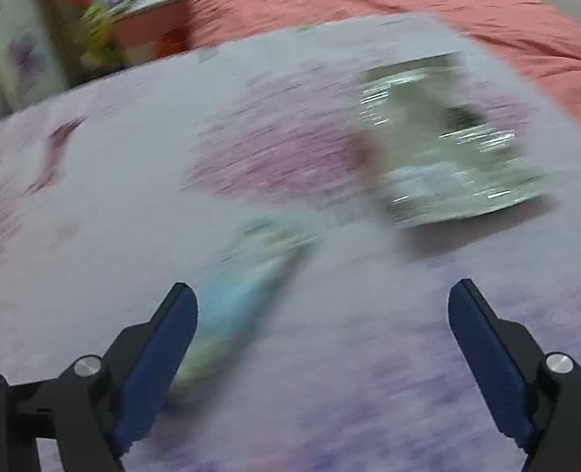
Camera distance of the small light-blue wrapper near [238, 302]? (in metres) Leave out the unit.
0.176
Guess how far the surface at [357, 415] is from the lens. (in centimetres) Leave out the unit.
13.8
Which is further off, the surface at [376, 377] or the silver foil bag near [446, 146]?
silver foil bag near [446, 146]
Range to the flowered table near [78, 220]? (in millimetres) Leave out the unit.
221
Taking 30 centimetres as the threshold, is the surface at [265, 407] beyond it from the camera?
No
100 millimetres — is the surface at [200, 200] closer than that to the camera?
No
